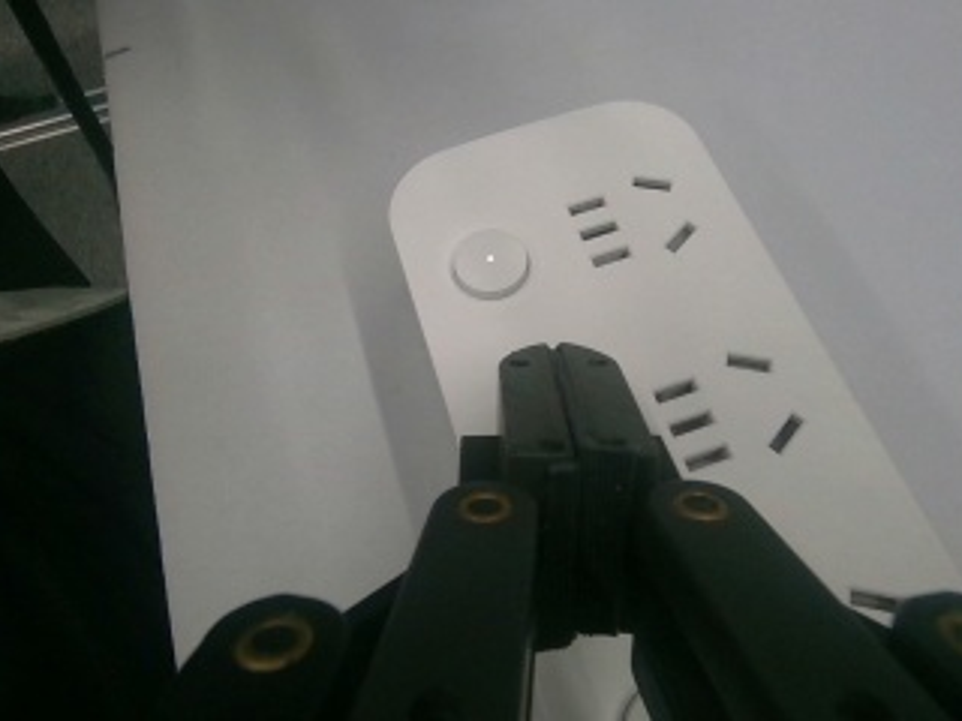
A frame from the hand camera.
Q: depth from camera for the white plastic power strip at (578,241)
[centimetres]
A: 12.9 cm.
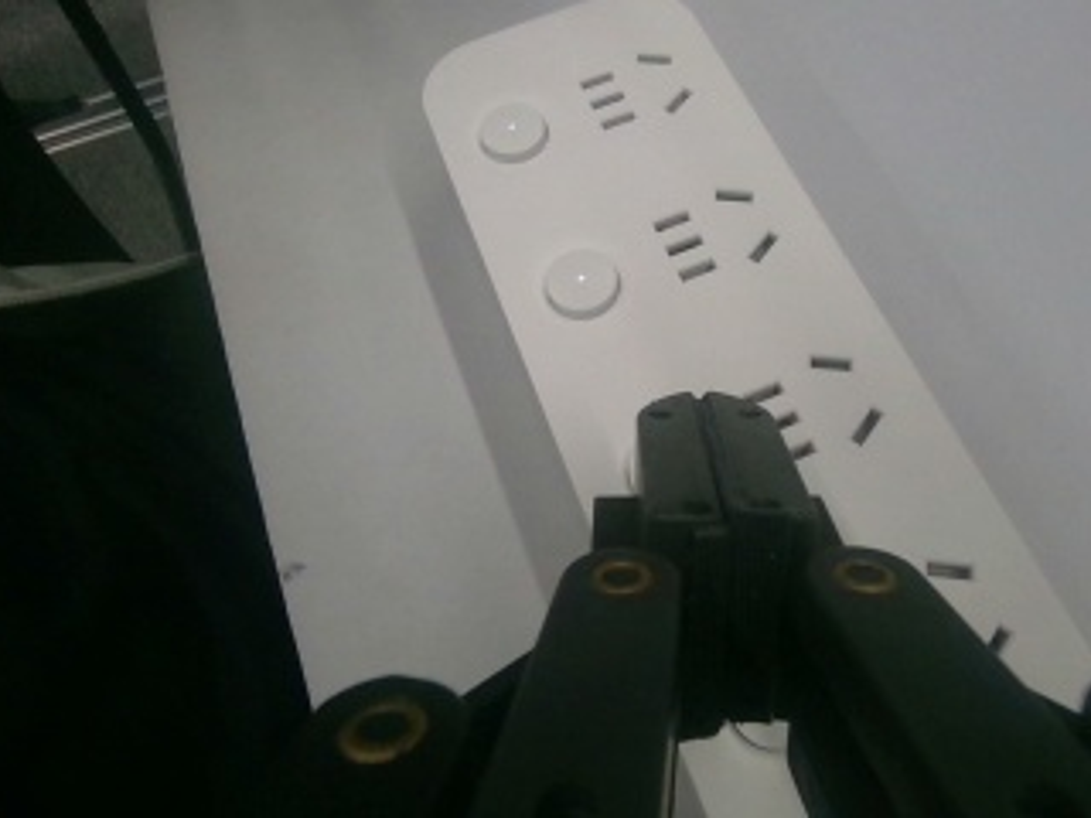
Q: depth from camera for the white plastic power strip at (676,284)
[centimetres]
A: 14.8 cm.
